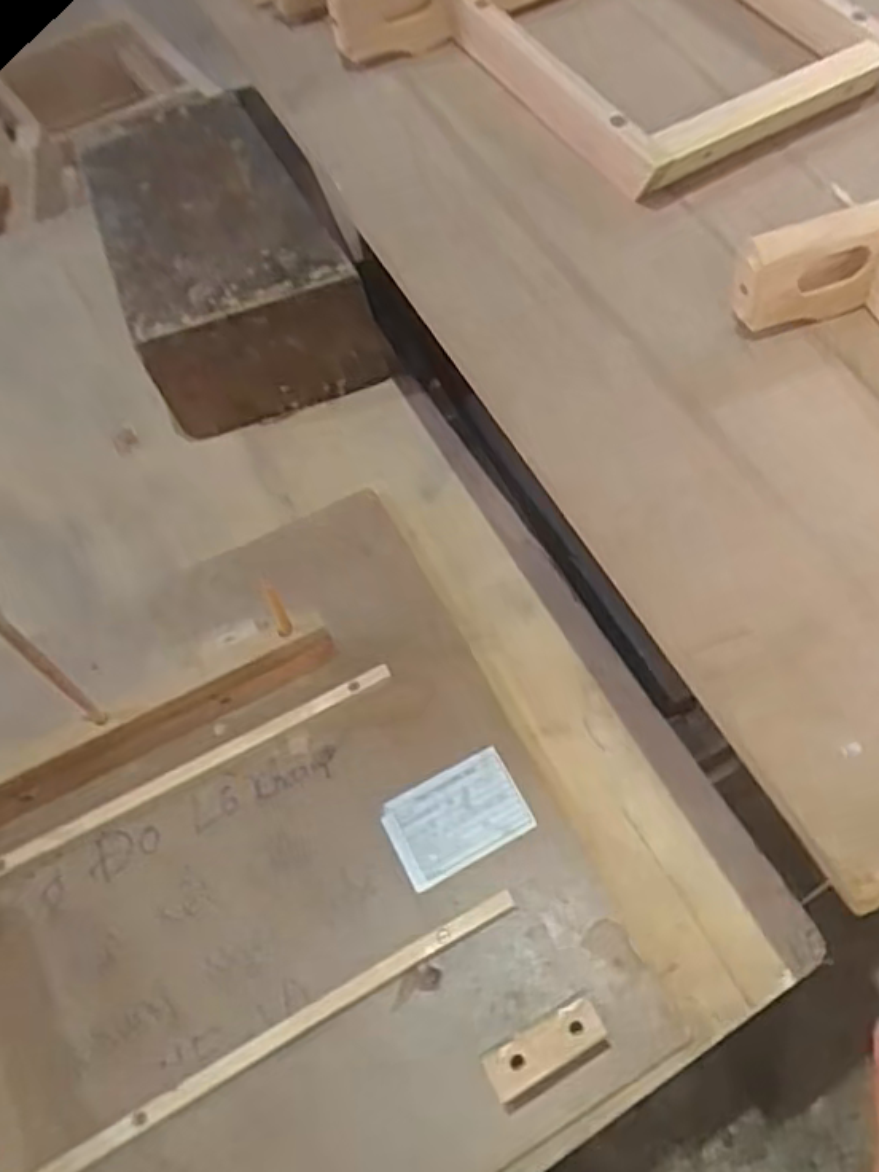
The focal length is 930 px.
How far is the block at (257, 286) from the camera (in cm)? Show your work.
Edge pixels: (157, 107), (292, 413)
Physical size: about 33.7 cm
Size in pixels = sqrt((292 - 157)^2 + (413 - 107)^2) = 334 px
Depth = focal length * physical size / size in pixels = 930 * 33.7 / 334 = 93.8 cm
